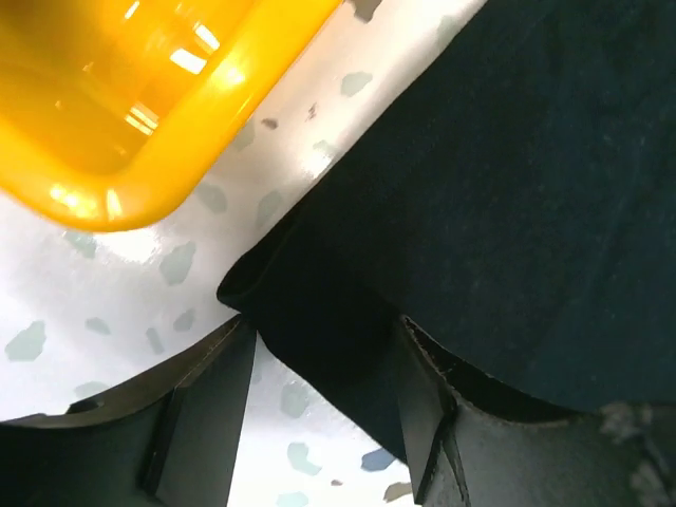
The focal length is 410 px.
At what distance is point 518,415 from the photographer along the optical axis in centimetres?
6.6

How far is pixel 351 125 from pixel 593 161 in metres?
0.098

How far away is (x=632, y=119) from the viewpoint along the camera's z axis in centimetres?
16.0

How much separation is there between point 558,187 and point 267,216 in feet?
0.370

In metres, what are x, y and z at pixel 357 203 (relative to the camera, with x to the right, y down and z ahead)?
(0.005, -0.019, 0.147)

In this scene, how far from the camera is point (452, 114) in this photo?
14.7 centimetres

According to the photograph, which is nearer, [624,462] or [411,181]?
[624,462]

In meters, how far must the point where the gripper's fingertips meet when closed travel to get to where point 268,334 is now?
0.021

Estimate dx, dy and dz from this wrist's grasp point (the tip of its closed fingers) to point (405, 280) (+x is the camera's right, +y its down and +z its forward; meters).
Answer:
(0.031, -0.015, 0.009)

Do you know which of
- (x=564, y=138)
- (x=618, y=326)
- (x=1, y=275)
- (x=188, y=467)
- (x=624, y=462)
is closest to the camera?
(x=624, y=462)

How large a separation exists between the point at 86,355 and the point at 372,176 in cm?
11.8

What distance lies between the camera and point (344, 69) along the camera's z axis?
137mm

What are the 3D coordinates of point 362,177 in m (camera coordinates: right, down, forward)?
(0.006, -0.028, 0.146)

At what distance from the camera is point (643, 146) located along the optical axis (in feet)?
0.539

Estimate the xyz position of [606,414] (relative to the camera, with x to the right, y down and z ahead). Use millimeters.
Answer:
(24, 14, 37)

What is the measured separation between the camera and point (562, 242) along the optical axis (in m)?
0.167

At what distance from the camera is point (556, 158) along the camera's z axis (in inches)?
6.22

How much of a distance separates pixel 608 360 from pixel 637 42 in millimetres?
133

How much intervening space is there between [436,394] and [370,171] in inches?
3.37

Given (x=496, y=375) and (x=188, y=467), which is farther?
(x=496, y=375)

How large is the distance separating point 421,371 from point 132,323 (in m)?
0.103

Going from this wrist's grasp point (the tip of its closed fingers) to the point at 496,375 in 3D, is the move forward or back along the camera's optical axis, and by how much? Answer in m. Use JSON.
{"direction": "forward", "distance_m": 0.028}

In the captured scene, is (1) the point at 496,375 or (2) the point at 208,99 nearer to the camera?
(2) the point at 208,99

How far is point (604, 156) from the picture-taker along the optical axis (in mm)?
162

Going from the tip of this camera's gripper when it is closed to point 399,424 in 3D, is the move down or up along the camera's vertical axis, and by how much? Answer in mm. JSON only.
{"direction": "down", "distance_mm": 46}

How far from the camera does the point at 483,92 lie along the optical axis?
14.7 centimetres

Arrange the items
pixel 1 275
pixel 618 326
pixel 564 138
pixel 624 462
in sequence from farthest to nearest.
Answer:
pixel 618 326 > pixel 564 138 > pixel 1 275 > pixel 624 462
